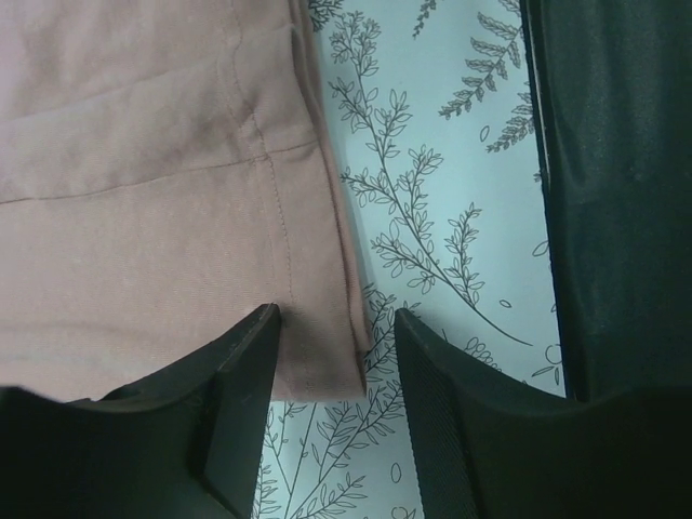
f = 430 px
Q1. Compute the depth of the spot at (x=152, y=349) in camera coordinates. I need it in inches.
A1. 6.9 in

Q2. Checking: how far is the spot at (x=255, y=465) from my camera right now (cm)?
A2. 11.4 cm

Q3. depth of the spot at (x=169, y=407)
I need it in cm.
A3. 6.2 cm

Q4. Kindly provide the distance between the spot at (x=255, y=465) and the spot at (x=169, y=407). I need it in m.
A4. 0.062 m

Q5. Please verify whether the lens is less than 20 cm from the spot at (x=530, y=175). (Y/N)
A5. Y

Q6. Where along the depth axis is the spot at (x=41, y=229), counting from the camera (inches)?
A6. 7.1 in

